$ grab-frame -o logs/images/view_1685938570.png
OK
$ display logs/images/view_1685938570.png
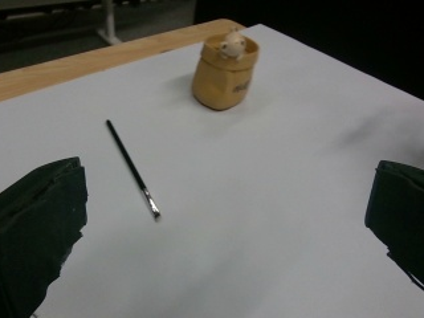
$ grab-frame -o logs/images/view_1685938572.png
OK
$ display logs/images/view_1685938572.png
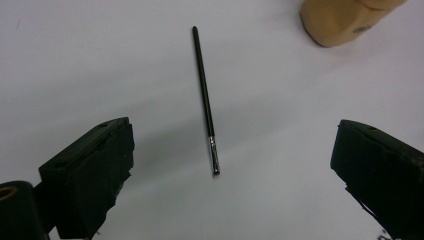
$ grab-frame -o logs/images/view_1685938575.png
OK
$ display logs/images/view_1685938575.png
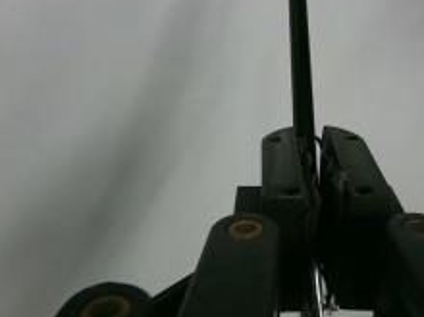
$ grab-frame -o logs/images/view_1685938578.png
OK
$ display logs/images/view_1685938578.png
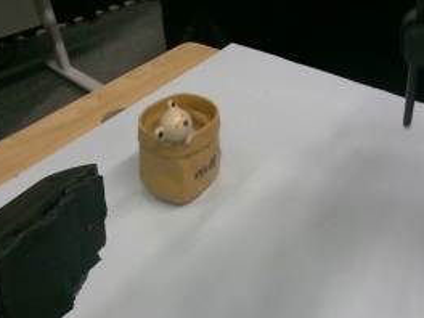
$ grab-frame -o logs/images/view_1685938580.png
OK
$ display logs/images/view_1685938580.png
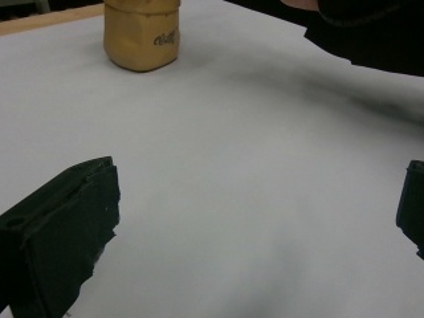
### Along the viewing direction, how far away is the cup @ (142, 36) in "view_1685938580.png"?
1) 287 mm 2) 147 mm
1

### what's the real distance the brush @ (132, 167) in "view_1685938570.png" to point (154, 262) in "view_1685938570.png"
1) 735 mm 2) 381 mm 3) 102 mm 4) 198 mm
3

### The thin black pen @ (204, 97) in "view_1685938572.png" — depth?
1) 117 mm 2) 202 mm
2

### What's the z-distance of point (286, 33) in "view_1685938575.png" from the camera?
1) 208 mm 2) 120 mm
1

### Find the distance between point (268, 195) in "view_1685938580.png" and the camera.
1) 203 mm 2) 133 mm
1

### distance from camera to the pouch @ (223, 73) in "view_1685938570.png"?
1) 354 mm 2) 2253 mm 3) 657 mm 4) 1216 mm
1

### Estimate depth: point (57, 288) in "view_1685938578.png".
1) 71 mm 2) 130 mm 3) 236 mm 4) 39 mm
1

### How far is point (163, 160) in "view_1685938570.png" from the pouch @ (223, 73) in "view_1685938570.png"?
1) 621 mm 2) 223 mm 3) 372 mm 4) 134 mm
4

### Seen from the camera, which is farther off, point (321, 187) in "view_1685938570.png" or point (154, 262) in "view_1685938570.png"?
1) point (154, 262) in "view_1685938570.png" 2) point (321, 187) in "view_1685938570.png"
2

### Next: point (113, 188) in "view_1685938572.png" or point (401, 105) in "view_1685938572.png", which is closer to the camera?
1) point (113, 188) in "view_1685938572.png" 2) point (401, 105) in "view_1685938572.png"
1

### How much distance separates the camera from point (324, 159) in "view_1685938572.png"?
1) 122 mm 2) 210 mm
2

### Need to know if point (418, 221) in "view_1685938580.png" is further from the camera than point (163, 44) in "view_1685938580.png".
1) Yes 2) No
2

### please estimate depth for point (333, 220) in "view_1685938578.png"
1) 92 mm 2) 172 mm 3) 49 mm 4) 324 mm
4

